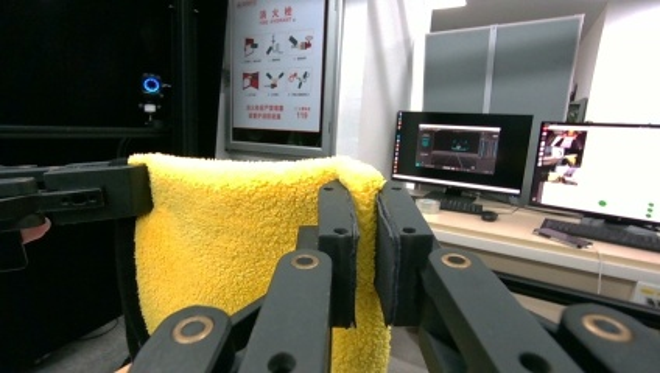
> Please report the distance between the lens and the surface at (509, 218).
Around 1.40 m
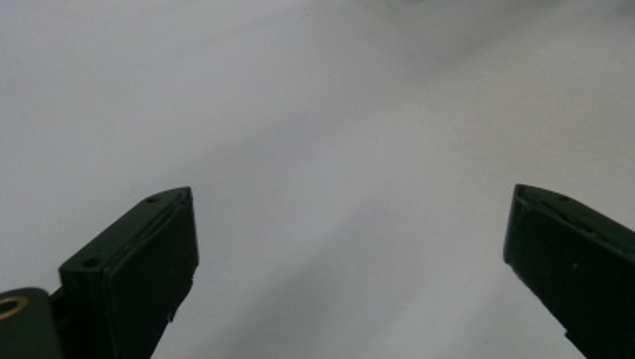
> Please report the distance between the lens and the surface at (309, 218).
Around 0.17 m
